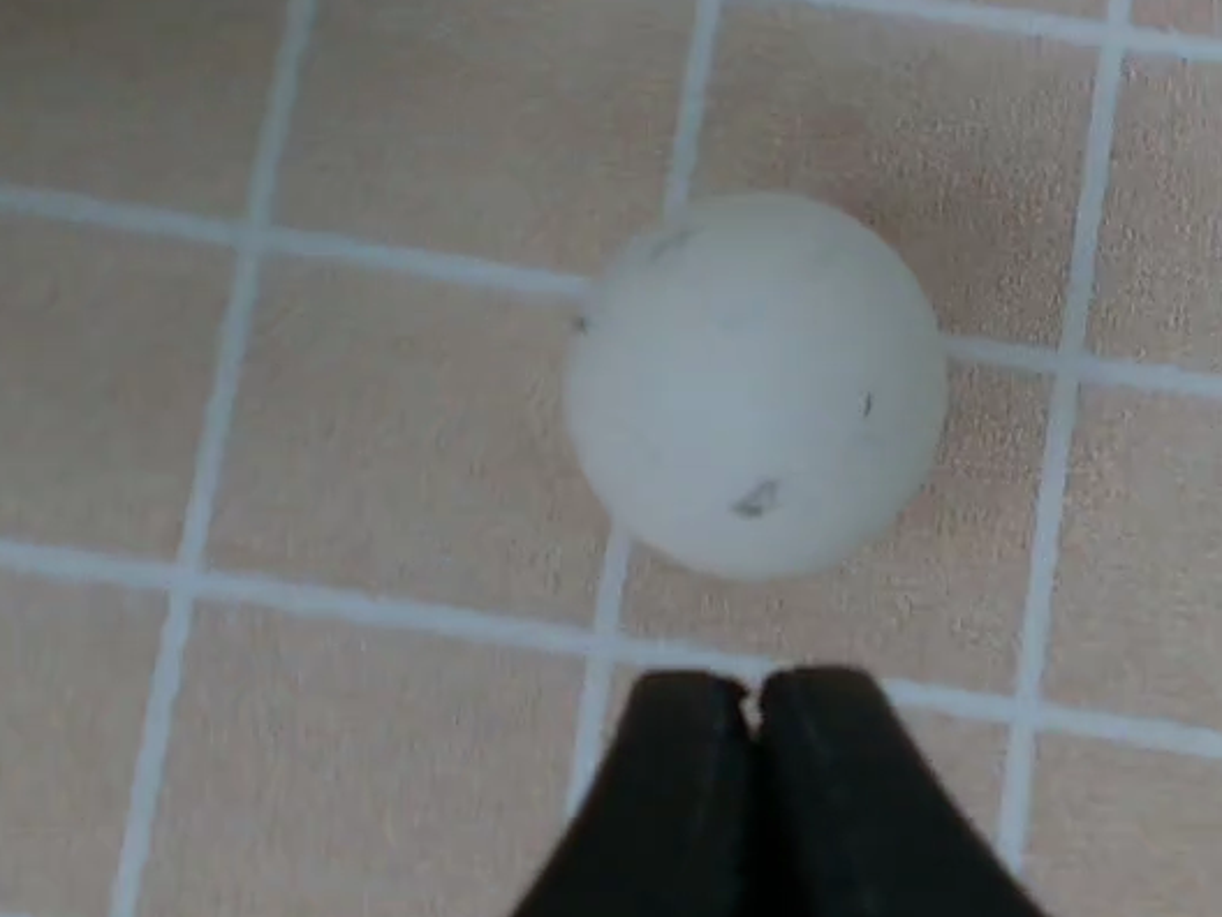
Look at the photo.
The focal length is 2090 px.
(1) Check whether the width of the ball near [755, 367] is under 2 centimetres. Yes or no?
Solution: No.
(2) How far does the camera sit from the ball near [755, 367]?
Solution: 0.201 metres.
